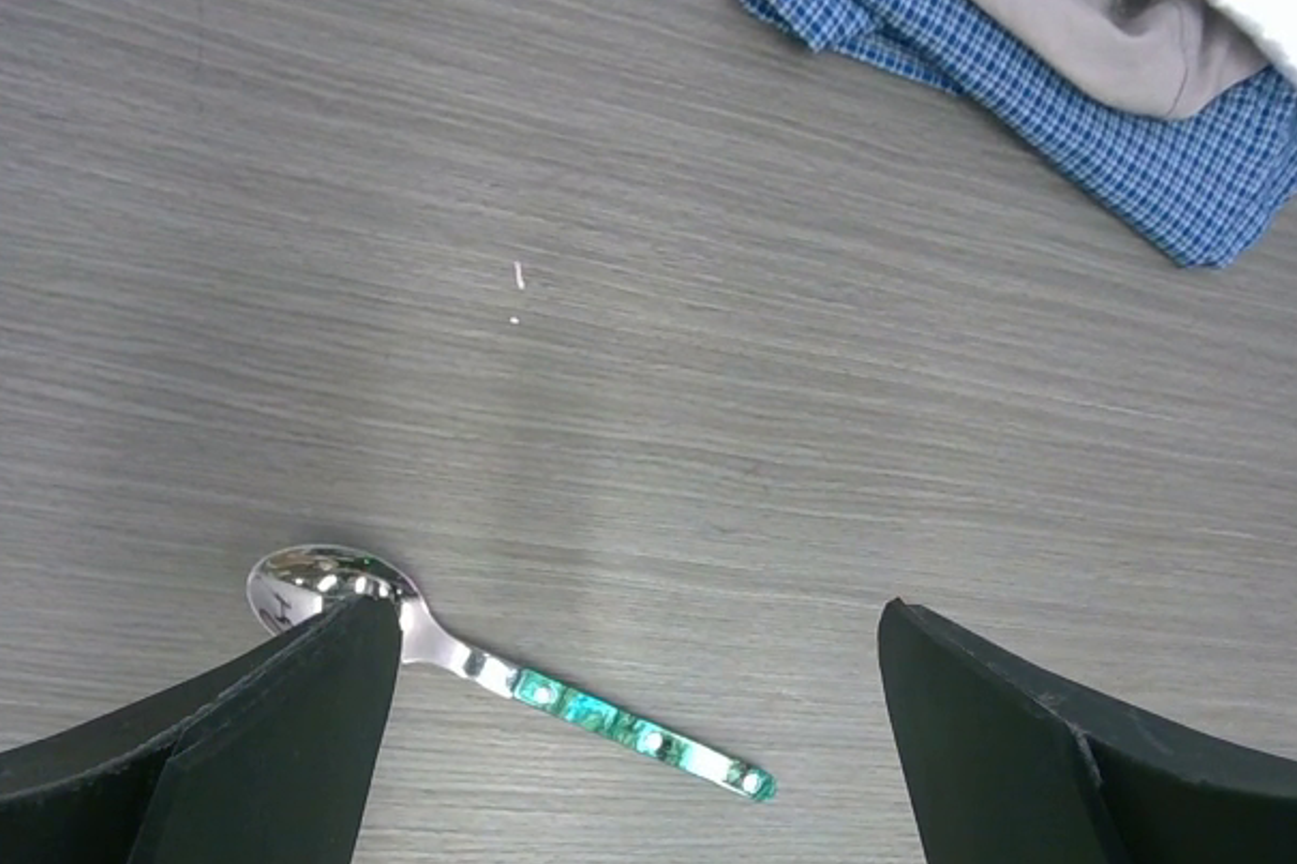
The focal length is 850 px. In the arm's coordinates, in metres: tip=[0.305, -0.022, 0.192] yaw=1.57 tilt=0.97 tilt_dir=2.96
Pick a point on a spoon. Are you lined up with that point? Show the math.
Spoon: pixel (530, 689)
Going straight down, the gripper lands at: (523, 591)
Offset right in the picture: about 0.002 m
Offset up in the picture: about -0.036 m
Picture right, in the arm's axes = (cos(yaw), sin(yaw)) = (cos(1.57), sin(1.57)) = (0.001, 1.000)
Picture up, in the arm's axes = (-sin(yaw), cos(yaw)) = (-1.000, 0.001)
Move = offset right * picture right + offset up * picture up = 0.002 * (0.001, 1.000) + (-0.036) * (-1.000, 0.001) = (0.036, 0.002) m
Goal = tip + move = (0.305, -0.022) + (0.036, 0.002) = (0.341, -0.020) m
Length of the move = sqrt(0.036^2 + 0.002^2) = 0.036 m
Lined up (within 0.02 m)? 0.036 >= 0.02, so no
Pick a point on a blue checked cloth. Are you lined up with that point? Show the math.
Blue checked cloth: pixel (1083, 103)
Going straight down, the gripper lands at: (523, 591)
Offset right in the picture: about 0.239 m
Offset up in the picture: about 0.213 m
Picture right, in the arm's axes = (cos(yaw), sin(yaw)) = (cos(1.57), sin(1.57)) = (0.001, 1.000)
Picture up, in the arm's axes = (-sin(yaw), cos(yaw)) = (-1.000, 0.001)
Move = offset right * picture right + offset up * picture up = 0.239 * (0.001, 1.000) + 0.213 * (-1.000, 0.001) = (-0.213, 0.239) m
Goal = tip + move = (0.305, -0.022) + (-0.213, 0.239) = (0.092, 0.217) m
Length of the move = sqrt((-0.213)^2 + 0.239^2) = 0.320 m
Lined up (within 0.02 m)? 0.320 >= 0.02, so no
